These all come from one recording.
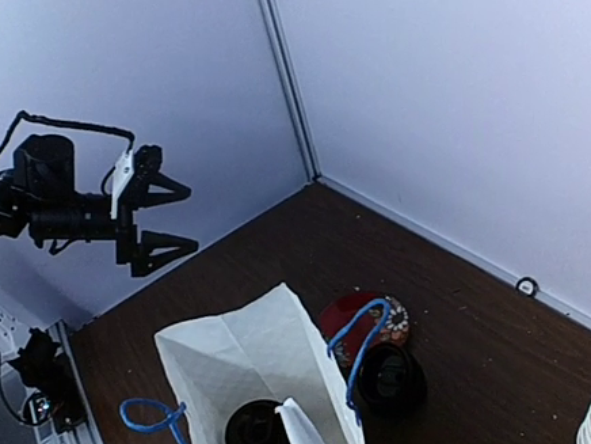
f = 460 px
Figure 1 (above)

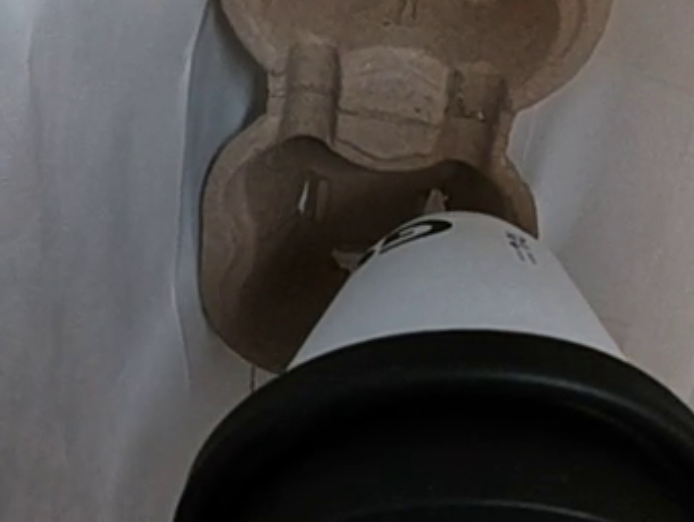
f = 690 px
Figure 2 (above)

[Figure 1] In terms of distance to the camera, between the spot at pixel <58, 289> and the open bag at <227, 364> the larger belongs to the spot at pixel <58, 289>.
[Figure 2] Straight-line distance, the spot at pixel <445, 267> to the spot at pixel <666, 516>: 6 cm.
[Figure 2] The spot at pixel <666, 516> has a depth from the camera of 7 cm.
